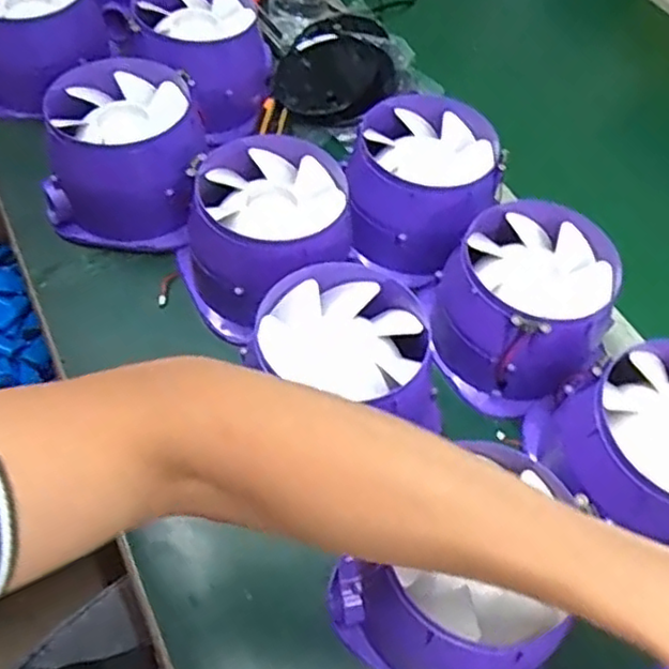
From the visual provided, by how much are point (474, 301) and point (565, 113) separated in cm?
71.7

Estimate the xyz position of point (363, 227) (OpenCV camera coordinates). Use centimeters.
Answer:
(2.3, -8.5, 57.0)

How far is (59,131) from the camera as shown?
553 millimetres

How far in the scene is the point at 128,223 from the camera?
23.08 inches

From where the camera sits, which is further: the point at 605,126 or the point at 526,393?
the point at 605,126

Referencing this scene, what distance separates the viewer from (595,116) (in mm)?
1115

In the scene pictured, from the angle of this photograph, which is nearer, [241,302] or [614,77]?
[241,302]

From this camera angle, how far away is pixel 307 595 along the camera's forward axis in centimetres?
46.3

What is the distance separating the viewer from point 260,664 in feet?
1.47

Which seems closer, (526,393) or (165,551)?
(165,551)

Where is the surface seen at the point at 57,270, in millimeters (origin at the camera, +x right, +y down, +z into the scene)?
(-221, -51, 576)

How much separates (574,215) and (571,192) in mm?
584

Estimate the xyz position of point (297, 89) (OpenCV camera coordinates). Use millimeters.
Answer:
(-37, -246, 725)

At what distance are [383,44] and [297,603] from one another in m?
0.55

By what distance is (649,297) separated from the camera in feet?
3.54

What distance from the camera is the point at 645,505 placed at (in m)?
0.43

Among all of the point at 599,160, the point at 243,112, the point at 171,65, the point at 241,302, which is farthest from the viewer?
the point at 599,160

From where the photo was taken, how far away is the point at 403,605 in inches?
14.85

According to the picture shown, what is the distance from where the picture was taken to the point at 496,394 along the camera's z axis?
0.55 m

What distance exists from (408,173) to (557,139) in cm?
60.4

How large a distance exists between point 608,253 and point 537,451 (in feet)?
0.51

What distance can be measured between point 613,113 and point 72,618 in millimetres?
1009

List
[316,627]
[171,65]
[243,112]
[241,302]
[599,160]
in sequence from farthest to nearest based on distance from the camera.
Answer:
[599,160], [243,112], [171,65], [241,302], [316,627]
